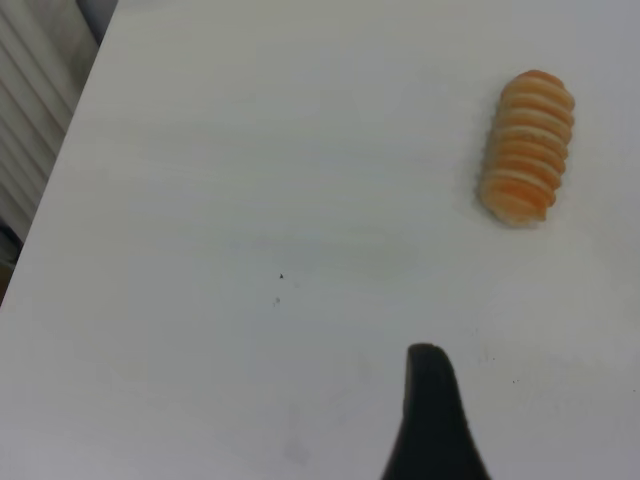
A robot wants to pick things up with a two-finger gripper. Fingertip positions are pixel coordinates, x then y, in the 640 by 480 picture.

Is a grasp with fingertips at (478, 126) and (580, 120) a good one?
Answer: Yes

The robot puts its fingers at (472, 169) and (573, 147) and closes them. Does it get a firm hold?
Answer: Yes

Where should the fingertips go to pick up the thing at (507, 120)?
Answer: [[476, 141], [576, 164]]

